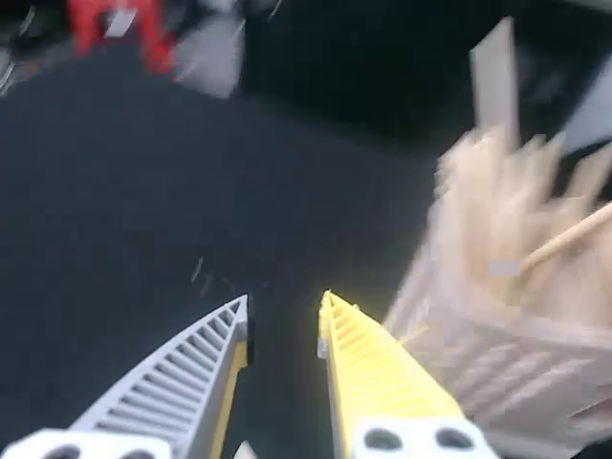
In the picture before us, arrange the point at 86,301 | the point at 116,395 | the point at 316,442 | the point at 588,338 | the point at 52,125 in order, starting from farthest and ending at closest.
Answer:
the point at 52,125 → the point at 86,301 → the point at 316,442 → the point at 588,338 → the point at 116,395

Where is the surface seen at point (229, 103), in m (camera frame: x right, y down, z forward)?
(-0.076, -0.140, 0.507)

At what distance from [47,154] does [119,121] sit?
0.079 m

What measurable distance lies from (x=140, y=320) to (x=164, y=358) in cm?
24.9

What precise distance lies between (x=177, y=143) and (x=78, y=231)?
0.136m

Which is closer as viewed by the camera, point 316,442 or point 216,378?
point 216,378

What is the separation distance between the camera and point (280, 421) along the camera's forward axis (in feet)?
0.939

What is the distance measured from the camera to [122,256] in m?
0.360

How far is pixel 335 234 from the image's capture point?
15.49 inches

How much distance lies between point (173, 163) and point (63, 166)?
10.2cm

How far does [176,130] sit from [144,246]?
0.155m

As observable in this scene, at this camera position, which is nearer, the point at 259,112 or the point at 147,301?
the point at 147,301

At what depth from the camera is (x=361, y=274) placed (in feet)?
1.216

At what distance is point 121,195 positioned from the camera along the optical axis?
0.403 metres

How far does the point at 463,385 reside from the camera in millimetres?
269

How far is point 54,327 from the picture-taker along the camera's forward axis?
0.317 m

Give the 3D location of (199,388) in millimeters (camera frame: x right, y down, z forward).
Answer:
(-20, 34, 90)

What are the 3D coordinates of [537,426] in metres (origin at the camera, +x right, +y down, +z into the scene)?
(0.155, 0.130, 0.279)

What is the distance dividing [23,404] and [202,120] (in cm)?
31.4

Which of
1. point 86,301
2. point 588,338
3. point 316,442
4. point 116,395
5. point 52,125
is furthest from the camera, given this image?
point 52,125

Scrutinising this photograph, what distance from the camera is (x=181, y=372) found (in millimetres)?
93

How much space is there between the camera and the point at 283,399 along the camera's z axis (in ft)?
0.968

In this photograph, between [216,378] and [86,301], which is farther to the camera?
[86,301]
